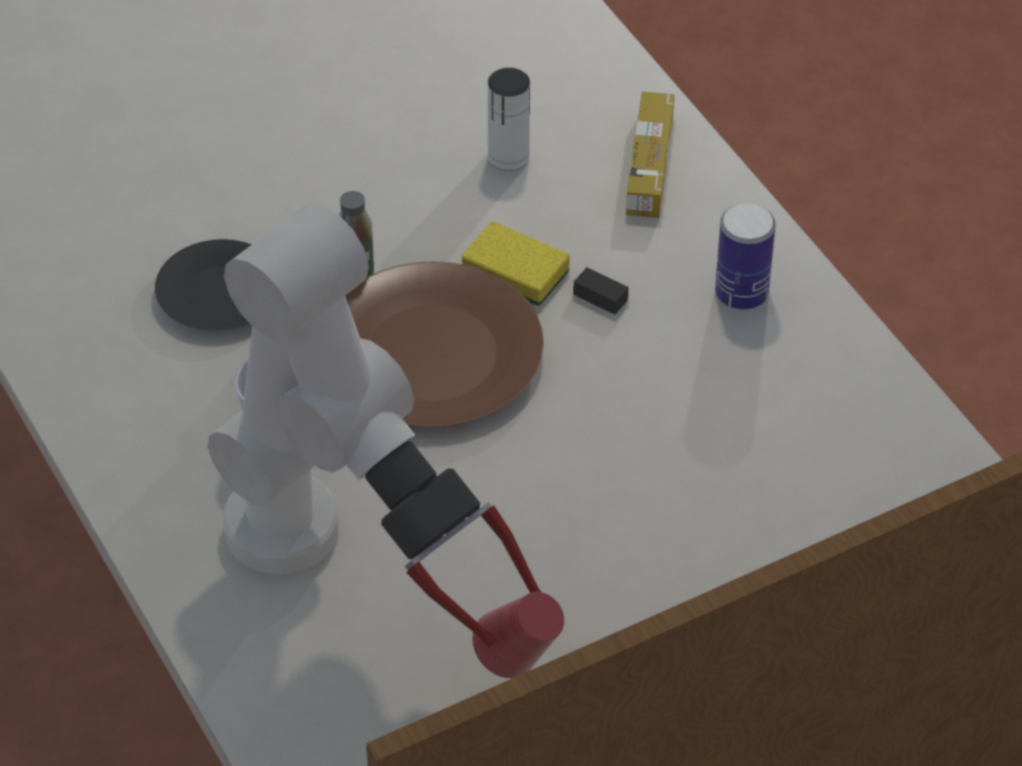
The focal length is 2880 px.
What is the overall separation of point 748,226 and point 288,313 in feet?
2.52

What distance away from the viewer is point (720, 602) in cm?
251.5

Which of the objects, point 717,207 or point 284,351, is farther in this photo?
point 717,207

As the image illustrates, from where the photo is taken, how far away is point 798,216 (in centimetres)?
467.9

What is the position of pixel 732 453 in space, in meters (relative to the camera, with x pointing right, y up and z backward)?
(0.255, -0.081, -3.320)

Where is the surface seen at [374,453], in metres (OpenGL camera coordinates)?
(-0.140, -0.072, -2.958)

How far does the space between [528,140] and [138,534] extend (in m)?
0.75

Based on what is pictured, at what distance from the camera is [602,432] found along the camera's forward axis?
3.34m

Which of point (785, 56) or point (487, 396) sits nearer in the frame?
point (487, 396)

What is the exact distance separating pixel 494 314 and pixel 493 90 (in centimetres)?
29.1

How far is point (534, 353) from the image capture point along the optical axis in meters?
3.40

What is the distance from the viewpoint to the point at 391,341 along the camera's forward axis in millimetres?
3431

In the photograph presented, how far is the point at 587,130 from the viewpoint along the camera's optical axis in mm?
3683

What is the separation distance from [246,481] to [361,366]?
242mm

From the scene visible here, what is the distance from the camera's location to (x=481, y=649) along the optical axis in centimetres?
298.6

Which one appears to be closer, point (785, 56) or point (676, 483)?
point (676, 483)

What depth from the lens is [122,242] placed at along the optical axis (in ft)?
11.63
